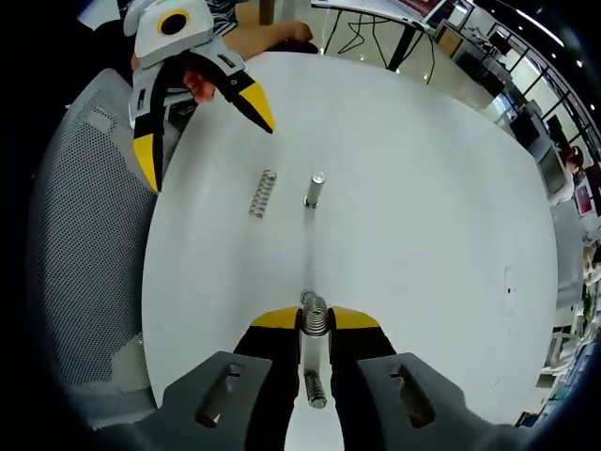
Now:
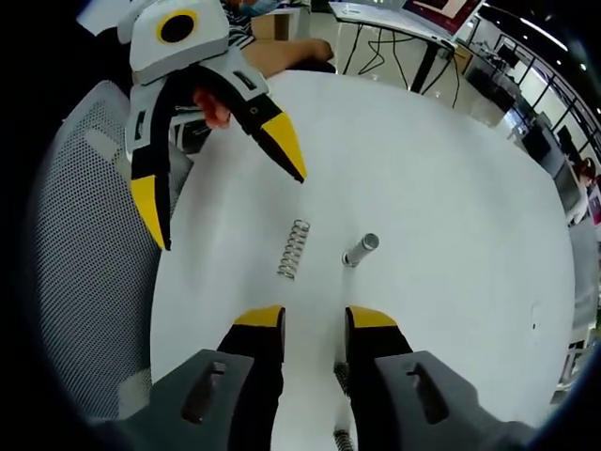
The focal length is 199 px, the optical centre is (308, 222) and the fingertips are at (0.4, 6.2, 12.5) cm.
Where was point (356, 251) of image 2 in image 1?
[312, 191]
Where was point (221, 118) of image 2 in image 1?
[207, 93]
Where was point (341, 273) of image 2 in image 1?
[302, 213]
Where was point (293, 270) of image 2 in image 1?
[262, 210]
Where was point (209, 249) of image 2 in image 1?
[195, 199]
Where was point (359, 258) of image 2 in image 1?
[316, 199]
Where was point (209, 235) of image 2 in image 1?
[195, 188]
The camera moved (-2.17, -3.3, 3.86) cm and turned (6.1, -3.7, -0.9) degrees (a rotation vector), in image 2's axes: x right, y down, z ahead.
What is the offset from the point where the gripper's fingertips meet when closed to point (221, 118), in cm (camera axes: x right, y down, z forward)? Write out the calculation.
In image 1: (207, 93)
Lens distortion: too large to triangulate
Depth by eye ≈ 15.4 cm
Right of the camera ≈ -8.1 cm
Down from the camera ≈ -9.6 cm
From the fingertips = (right, down, depth) − fingertips = (-8.1, -9.6, 15.4) − (0.4, 6.2, 12.5) = (-8.5, -15.8, 2.9) cm
Would the fingertips close on that exact spot? no
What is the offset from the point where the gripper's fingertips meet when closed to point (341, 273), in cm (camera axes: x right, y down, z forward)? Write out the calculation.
In image 1: (302, 213)
Lens distortion: small
Without the rotation = (302, 213) rotated by (-6.1, 3.7, 0.9) degrees = (315, 234)
Shift in y = 234 − 273 = -39 px
Pixels from centre = 234 − 222 = 12 px
Depth = (focal length × move down − pixels from centre × move ahead) / shift = (199 × (-3.3) − 12 × 3.86) / (-39) = (-656.7 − 46.32) / (-39) = -703.02 / (-39) = 18.0 cm
Right of the camera ≈ 3.1 cm
Down from the camera ≈ 4.8 cm
From the fingertips = (right, down, depth) − fingertips = (3.1, 4.8, 18.0) − (0.4, 6.2, 12.5) = (2.7, -1.4, 5.5) cm
Would the fingertips close on that exact spot? no
